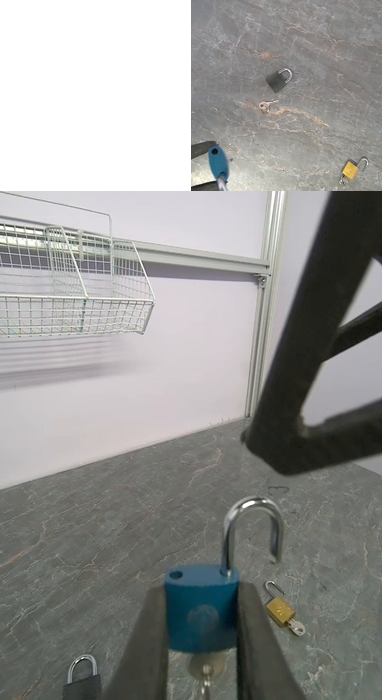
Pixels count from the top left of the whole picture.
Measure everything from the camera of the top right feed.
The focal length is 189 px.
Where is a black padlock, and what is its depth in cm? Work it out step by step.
Location: (278, 80)
Endpoints: (269, 86), (291, 71)
Size in the image = sqrt((291 - 269)^2 + (86 - 71)^2) = 27 px
Physical size ≈ 5.5 cm
Depth = focal length * physical size / size in the image = 189 * 5.5 / 27 = 38.5 cm
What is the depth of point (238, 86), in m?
0.379
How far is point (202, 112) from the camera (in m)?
0.368
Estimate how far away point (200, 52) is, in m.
0.383
